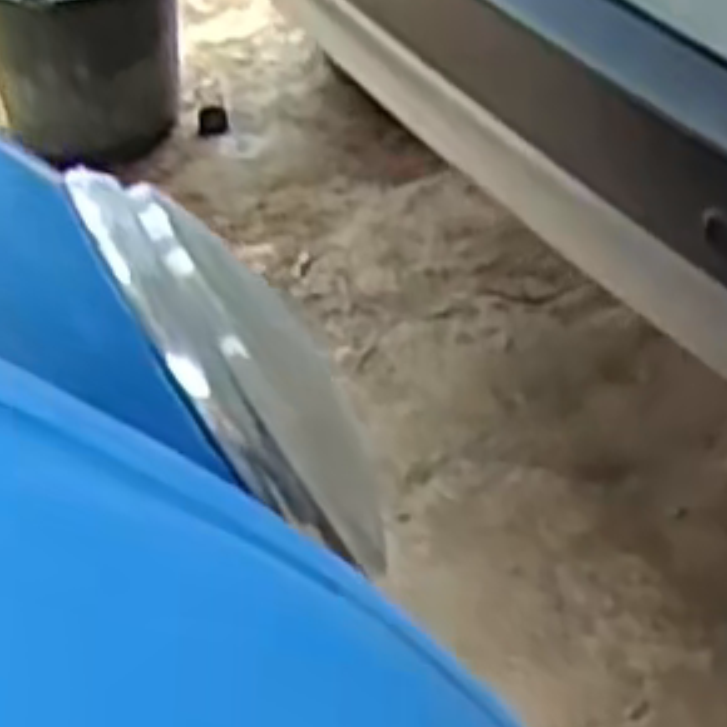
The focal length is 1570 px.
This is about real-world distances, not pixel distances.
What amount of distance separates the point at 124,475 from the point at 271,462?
20.0cm

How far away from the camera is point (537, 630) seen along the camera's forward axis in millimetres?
1192

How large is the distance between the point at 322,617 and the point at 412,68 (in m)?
0.528

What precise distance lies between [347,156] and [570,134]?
3.087ft

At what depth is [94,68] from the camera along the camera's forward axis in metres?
1.538

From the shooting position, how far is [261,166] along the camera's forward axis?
169.1 centimetres

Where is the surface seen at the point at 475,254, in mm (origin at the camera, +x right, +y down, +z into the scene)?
(111, -108, 1572)

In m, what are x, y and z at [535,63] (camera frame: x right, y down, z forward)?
(0.084, -0.145, 0.775)

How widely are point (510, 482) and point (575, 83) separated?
23.73 inches

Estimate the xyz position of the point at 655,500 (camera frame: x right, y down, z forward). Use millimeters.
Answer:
(240, 112, 1282)

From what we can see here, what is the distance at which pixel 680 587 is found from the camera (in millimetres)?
1225

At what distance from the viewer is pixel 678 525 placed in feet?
4.151

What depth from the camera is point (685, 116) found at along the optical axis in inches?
27.53

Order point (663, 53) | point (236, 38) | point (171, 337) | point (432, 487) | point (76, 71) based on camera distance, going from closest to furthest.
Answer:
point (171, 337) → point (663, 53) → point (432, 487) → point (76, 71) → point (236, 38)

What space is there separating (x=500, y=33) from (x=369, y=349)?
700 mm

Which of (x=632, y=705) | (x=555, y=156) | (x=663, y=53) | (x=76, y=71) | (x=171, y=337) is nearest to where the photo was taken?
(x=171, y=337)

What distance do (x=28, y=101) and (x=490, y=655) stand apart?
77.7cm

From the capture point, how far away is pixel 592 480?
130.5 centimetres

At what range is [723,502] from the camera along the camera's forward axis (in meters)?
1.283

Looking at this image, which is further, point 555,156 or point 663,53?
point 555,156

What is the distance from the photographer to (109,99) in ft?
5.196

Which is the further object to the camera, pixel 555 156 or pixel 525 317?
pixel 525 317

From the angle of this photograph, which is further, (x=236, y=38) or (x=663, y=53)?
(x=236, y=38)
